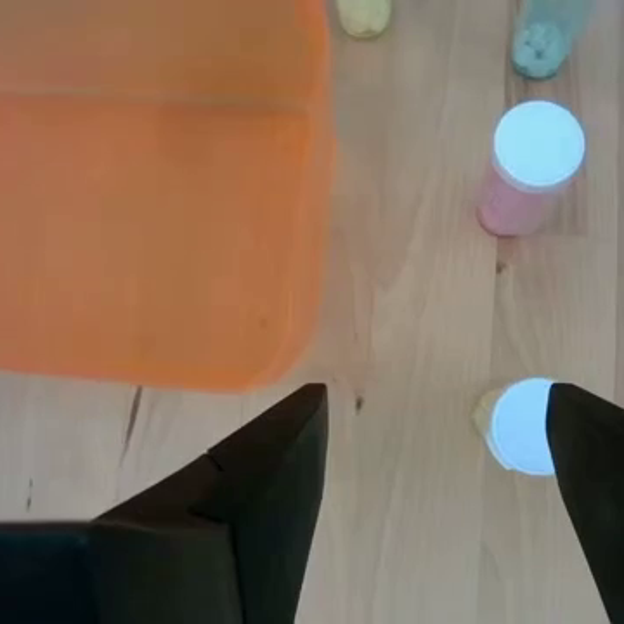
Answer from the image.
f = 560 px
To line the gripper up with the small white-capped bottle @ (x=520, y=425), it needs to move 0.03 m to the right.
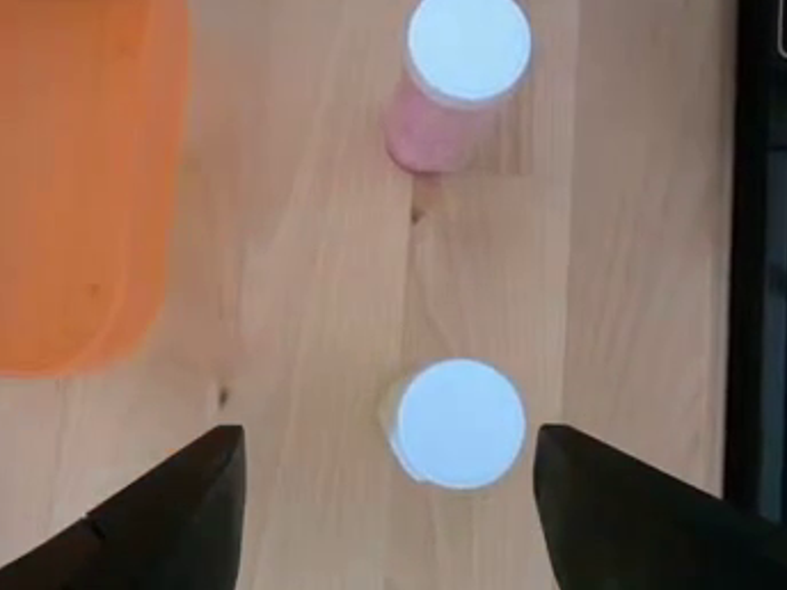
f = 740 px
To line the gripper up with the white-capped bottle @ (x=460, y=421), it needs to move 0.02 m to the right.
